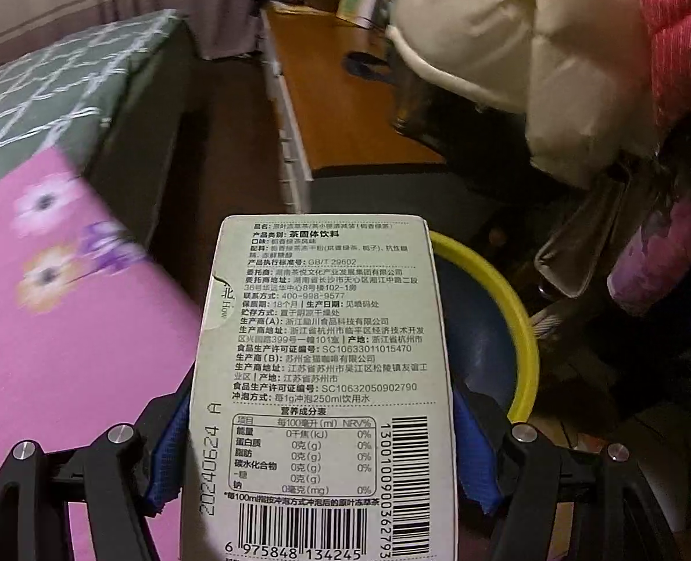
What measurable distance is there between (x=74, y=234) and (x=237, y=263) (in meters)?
0.219

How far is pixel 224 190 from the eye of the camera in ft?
4.703

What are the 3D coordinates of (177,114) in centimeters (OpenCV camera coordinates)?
(-67.8, -68.6, 123.5)

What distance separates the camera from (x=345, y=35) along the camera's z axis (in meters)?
1.110

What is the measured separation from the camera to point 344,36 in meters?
1.101

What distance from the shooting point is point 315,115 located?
70.0cm

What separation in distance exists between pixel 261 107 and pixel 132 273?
1.991m

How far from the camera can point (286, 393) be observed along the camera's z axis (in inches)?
3.32

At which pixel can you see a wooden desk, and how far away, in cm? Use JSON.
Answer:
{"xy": [350, 111], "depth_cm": 72.0}

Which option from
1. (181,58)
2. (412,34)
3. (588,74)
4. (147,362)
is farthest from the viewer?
(181,58)

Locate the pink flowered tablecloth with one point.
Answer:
[0, 355]

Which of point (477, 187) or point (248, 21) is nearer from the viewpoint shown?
point (477, 187)

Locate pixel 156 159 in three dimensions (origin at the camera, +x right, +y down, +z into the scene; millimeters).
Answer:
(-599, -388, 983)

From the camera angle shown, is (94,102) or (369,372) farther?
(94,102)

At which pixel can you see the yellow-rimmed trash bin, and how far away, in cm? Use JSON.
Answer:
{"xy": [523, 348], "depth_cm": 27.6}

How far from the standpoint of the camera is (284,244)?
0.358 feet

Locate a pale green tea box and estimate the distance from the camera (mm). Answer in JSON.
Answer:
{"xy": [326, 389], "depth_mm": 86}

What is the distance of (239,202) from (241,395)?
1.422m

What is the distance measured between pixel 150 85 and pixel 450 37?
1.081m

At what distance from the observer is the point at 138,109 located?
2.766 ft

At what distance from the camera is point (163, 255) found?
1192 millimetres
